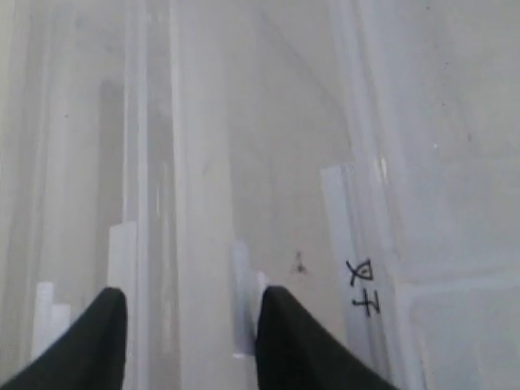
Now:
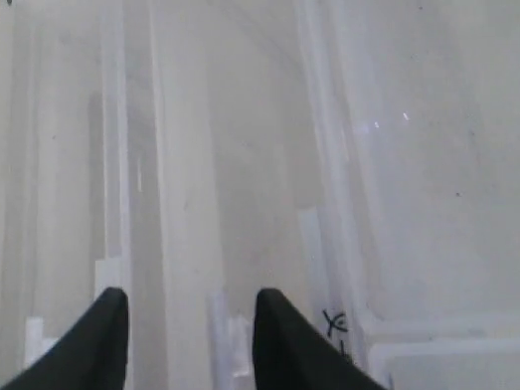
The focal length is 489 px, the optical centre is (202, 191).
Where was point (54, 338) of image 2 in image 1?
[71, 320]
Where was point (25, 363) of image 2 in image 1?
[44, 342]
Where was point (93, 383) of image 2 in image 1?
on the gripper
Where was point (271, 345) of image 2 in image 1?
on the gripper
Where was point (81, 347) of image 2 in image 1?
on the gripper
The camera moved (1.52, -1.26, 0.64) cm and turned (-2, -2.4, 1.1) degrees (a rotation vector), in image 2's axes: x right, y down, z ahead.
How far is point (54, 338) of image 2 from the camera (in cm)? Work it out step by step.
Match in image 1: (71, 320)
Lens distortion: small
Corrected for the turn = (71, 320) rotated by (2, 2.4, -1.1) degrees = (96, 303)
Disparity in x = 96 - 54 = 42 px
Pixels from centre = 96 - 202 = -106 px
Depth = (focal length × move right - pixels from centre × move ahead) / disparity = (489 × 1.52 - (-106) × 0.64) / 42 = (743.28 - (-67.84)) / 42 = 811.12 / 42 = 19.3 cm
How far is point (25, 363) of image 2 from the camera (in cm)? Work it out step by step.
Match in image 1: (44, 342)
Lens distortion: small
Corrected for the turn = (44, 342) rotated by (2, 2.4, -1.1) degrees = (70, 324)
Disparity in x = 70 - 25 = 45 px
Pixels from centre = 70 - 202 = -132 px
Depth = (focal length × move right - pixels from centre × move ahead) / disparity = (489 × 1.52 - (-132) × 0.64) / 45 = (743.28 - (-84.48)) / 45 = 827.76 / 45 = 18.4 cm
